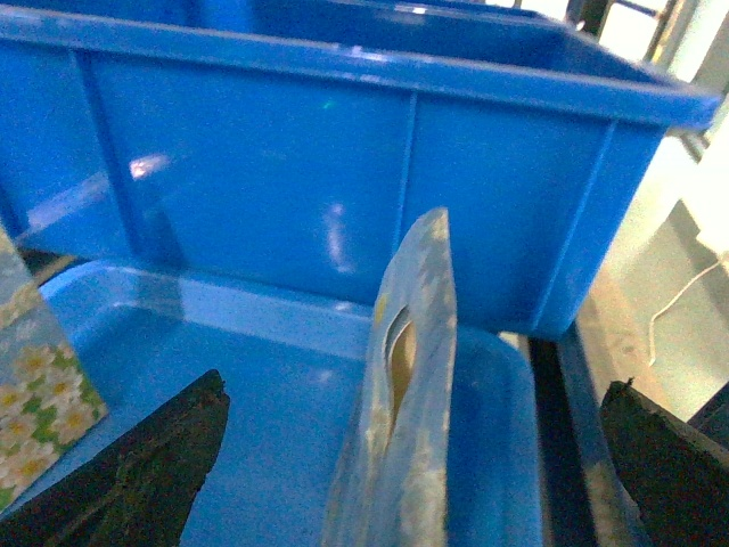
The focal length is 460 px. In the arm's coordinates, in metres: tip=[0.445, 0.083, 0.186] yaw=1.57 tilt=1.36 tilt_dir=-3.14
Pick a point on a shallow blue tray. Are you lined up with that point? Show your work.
Shallow blue tray: pixel (263, 341)
Going straight down, the gripper lands at: (415, 385)
Offset right in the picture: about -0.088 m
Offset up in the picture: about 0.143 m
Picture right, in the arm's axes = (cos(yaw), sin(yaw)) = (cos(1.57), sin(1.57)) = (0.001, 1.000)
Picture up, in the arm's axes = (-sin(yaw), cos(yaw)) = (-1.000, 0.001)
Move = offset right * picture right + offset up * picture up = -0.088 * (0.001, 1.000) + 0.143 * (-1.000, 0.001) = (-0.143, -0.088) m
New position = tip + move = (0.445, 0.083) + (-0.143, -0.088) = (0.302, -0.005) m
Distance to move = sqrt((-0.143)^2 + (-0.088)^2) = 0.168 m
Lined up (within 0.02 m)? 0.168 >= 0.02, so no
